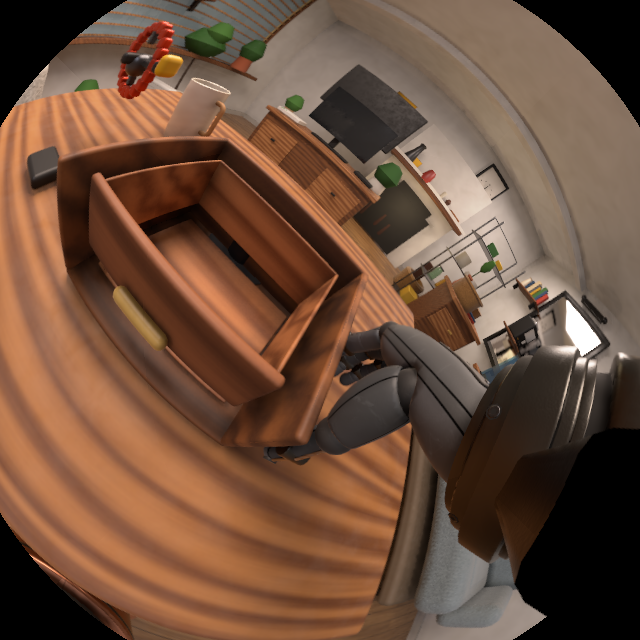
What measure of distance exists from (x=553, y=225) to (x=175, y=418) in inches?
169.28

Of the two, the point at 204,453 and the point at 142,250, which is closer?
the point at 142,250

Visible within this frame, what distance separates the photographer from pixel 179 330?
11.0 cm

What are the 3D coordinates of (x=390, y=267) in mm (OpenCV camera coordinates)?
(1208, -899, 3661)

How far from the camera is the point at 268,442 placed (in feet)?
0.336

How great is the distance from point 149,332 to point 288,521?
8.02 inches

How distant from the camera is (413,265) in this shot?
392.6 cm

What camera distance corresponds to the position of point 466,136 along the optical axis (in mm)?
2231

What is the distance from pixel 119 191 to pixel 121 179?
0.035ft

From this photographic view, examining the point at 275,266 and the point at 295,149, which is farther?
the point at 295,149

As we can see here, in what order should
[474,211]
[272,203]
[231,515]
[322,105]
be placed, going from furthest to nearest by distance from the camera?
1. [474,211]
2. [322,105]
3. [272,203]
4. [231,515]

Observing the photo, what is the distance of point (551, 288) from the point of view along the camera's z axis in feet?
7.300

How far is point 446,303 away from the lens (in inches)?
82.88

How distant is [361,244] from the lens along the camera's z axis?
10.413 feet

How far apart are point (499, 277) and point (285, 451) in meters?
3.314

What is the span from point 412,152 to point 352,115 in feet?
4.353

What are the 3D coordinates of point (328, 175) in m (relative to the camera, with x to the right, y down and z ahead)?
(0.087, -1.477, 1.977)

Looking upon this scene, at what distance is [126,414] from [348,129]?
2662 mm

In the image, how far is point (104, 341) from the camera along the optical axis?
12.3cm

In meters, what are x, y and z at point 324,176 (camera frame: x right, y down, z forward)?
(0.046, -1.476, 1.994)

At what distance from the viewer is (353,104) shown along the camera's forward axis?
1.549 metres

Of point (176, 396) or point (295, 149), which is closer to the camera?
point (176, 396)

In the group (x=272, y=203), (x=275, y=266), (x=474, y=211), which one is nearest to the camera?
(x=272, y=203)
